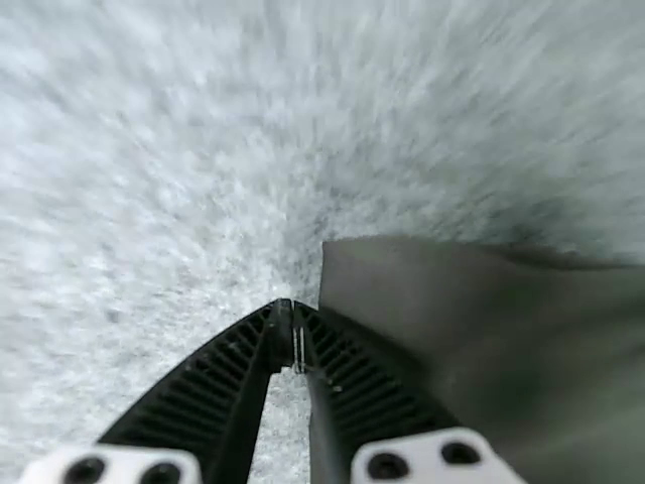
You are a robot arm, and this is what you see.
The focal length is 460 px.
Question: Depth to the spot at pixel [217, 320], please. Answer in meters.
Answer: 0.129

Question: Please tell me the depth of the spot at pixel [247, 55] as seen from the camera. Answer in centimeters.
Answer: 9.8

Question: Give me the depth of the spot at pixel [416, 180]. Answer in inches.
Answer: 4.4

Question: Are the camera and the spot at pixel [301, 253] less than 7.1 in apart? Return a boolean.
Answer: True

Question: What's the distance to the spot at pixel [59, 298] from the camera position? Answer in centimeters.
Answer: 12.6

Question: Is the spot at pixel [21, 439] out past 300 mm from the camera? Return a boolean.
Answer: False

